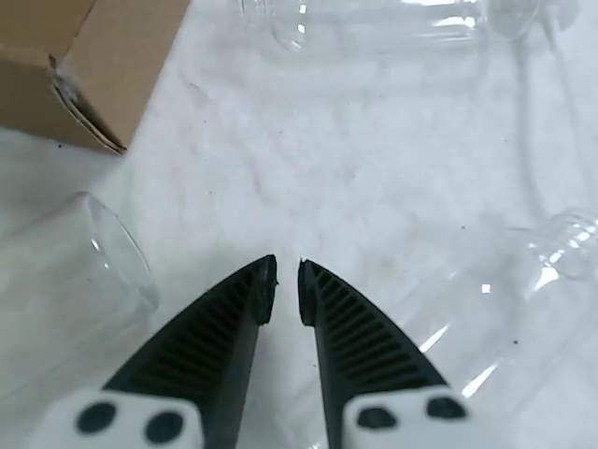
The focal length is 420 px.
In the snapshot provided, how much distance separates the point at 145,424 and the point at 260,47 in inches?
7.56

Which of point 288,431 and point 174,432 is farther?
point 288,431

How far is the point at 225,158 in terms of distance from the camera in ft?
0.65

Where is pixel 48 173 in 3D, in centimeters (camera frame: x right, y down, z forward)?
(-11.4, -2.2, 18.5)

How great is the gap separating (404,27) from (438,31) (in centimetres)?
1.9

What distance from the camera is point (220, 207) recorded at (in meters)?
0.19

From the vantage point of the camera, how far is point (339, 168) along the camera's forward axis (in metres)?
0.20

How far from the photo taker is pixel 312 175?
20.0 cm

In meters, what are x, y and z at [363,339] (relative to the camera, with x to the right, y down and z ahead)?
(0.013, 0.027, 0.100)

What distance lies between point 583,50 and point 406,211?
0.14 meters

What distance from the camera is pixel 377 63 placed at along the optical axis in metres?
0.22

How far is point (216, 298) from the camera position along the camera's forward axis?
0.385ft

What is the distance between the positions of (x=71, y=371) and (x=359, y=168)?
0.15 meters

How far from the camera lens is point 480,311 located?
18.9 centimetres

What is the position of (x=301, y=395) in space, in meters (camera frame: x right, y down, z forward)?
(-0.002, 0.069, 0.172)

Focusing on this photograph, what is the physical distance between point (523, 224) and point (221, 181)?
0.14 metres

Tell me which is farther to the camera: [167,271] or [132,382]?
[167,271]

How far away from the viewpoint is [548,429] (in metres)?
0.17

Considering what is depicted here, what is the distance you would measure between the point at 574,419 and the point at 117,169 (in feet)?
0.74

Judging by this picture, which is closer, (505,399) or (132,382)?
(132,382)

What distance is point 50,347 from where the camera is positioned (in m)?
0.16
